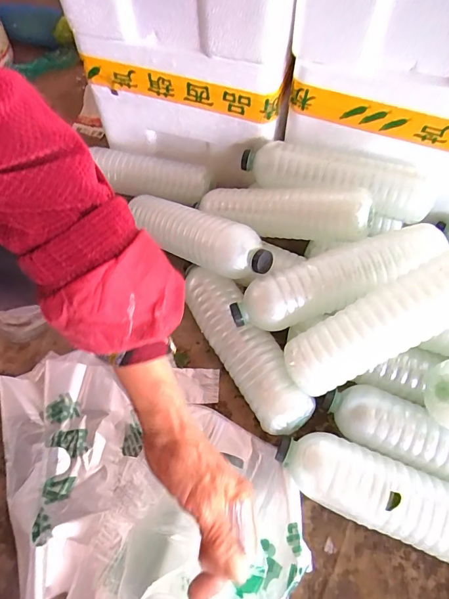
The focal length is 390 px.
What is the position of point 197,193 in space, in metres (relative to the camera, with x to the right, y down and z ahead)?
(-0.042, -0.168, 0.621)

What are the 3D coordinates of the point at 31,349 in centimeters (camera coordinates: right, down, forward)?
(-27.0, 7.0, 55.1)

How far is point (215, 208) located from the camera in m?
0.573

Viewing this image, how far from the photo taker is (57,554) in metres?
0.418

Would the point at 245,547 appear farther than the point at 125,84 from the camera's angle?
No

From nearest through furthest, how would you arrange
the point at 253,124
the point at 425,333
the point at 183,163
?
the point at 425,333 < the point at 253,124 < the point at 183,163

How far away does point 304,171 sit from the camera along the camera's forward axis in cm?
55.9

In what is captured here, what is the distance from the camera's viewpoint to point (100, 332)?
263 millimetres

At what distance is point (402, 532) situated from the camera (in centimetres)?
39.8

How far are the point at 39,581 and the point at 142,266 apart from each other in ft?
1.135

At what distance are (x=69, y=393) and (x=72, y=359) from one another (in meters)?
0.051

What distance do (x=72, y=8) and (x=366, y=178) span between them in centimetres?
43.5

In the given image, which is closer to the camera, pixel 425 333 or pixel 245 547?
pixel 245 547

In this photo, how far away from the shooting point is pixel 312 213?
1.684 ft

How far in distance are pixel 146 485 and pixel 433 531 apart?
12.02 inches

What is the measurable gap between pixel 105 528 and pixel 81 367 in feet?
0.647

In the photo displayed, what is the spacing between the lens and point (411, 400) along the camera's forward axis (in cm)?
47.0

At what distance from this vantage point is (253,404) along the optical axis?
0.469 meters

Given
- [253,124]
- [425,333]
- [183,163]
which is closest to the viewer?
[425,333]

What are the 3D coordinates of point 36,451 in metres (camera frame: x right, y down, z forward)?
(-0.217, 0.176, 0.454)

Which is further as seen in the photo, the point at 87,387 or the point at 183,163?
the point at 183,163

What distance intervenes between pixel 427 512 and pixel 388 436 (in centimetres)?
7.8

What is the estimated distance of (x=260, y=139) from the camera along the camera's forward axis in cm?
57.4
